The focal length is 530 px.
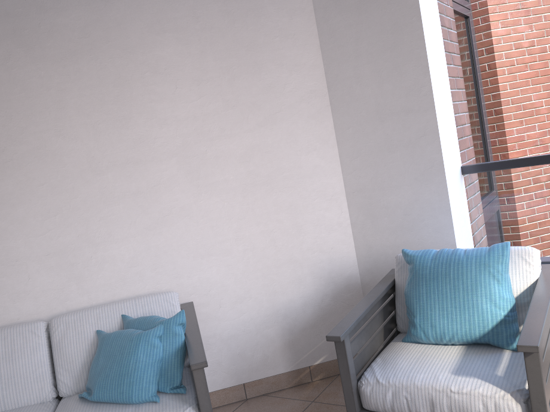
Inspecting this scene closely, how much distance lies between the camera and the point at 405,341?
8.05 feet

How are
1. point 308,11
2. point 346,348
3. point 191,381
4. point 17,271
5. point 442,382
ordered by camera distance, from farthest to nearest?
point 308,11
point 17,271
point 191,381
point 346,348
point 442,382

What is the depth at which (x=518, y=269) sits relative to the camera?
2.35 meters

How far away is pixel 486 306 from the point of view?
222 cm

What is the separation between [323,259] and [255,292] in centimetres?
45

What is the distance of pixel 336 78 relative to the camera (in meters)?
3.02

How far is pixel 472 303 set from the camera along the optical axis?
2248mm

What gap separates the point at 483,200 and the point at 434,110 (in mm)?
658

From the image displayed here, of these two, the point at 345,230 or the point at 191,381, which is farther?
the point at 345,230

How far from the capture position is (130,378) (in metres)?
2.31

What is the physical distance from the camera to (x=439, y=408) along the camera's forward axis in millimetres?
2029

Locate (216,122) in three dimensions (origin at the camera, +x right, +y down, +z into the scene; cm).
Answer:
(-32, -47, 294)

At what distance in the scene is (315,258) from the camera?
3.11 metres

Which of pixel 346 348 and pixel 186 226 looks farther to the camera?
pixel 186 226

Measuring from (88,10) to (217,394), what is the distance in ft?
7.31

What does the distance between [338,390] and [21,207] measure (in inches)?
78.4

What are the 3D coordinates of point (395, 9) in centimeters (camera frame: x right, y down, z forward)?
(63, -102, 278)

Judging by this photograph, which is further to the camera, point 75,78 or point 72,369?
point 75,78

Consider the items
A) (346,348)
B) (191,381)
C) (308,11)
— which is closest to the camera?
(346,348)

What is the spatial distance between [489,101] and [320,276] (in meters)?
3.02

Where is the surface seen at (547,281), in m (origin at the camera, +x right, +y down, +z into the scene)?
(1.15, 0.32, 2.26)

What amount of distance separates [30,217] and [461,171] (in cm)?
240

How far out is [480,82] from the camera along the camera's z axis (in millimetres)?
5066
